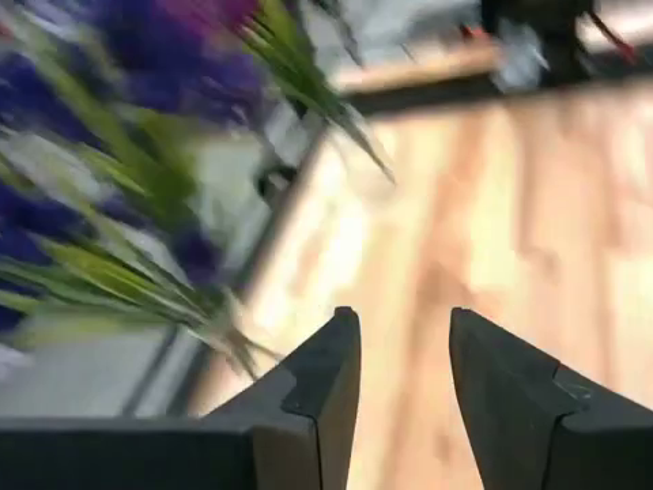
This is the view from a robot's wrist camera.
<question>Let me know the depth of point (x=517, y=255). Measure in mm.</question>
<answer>436mm</answer>
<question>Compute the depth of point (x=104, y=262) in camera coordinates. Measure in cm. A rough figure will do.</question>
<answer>26cm</answer>
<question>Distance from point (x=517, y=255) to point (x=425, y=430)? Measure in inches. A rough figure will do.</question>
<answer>8in</answer>
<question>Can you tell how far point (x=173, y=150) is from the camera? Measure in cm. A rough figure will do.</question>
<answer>28cm</answer>
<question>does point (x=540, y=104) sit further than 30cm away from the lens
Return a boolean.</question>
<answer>True</answer>
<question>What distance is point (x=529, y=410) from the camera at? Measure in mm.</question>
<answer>62mm</answer>
